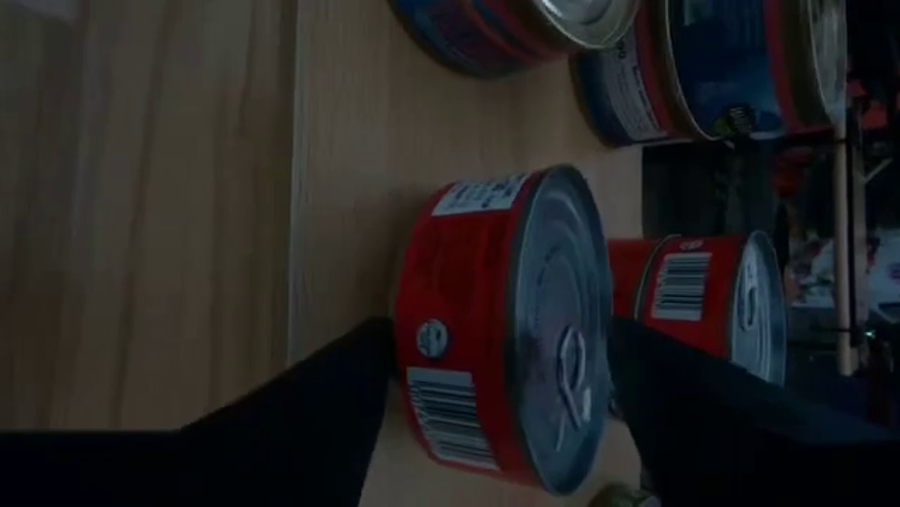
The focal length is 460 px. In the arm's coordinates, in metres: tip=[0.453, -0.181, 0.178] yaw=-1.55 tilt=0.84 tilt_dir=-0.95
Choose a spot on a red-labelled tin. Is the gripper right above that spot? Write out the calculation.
Red-labelled tin: at (506, 331)
Going straight down, the gripper lands at: (498, 333)
Error right in the picture ≈ -0.008 m
Error up in the picture ≈ 0.001 m
Picture right, in the arm's axes = (cos(yaw), sin(yaw)) = (cos(-1.55), sin(-1.55)) = (0.021, -1.000)
Picture up, in the arm's axes = (-sin(yaw), cos(yaw)) = (1.000, 0.021)
Move = error right × picture right + error up × picture up = -0.008 × (0.021, -1.000) + 0.001 × (1.000, 0.021) = (0.001, 0.008) m
New position = tip + move = (0.453, -0.181) + (0.001, 0.008) = (0.454, -0.173) m
Length of the move = √(0.001² + 0.008²) = 0.008 m
Lined up (within 0.02 m)? 0.008 < 0.02, so yes
